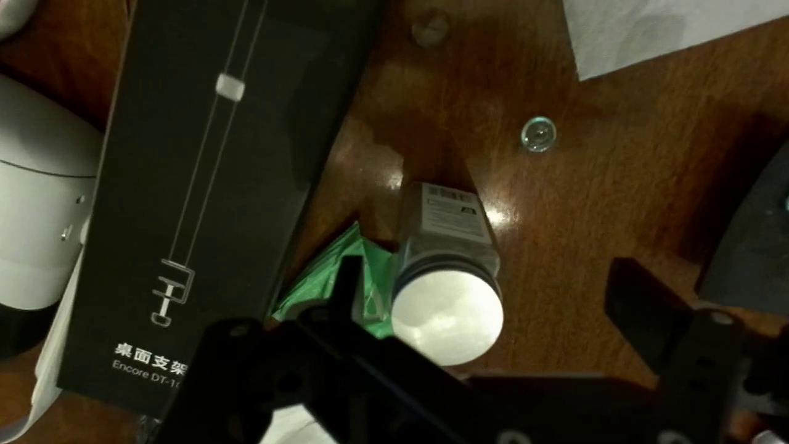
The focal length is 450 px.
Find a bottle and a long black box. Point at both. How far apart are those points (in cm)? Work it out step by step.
Bottle: at (449, 277), depth ≈ 16.0 cm
Long black box: at (259, 216), depth ≈ 19.8 cm
Gap across the image ≈ 8.2 cm
Depth gap = 19.8 - 16.0 = 3.8 cm
Distance = √(gap across the image² + depth gap²) = √(8.2² + 3.8²) = 9.0 cm
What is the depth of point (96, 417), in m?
0.327
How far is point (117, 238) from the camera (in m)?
0.204
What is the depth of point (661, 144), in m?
0.243
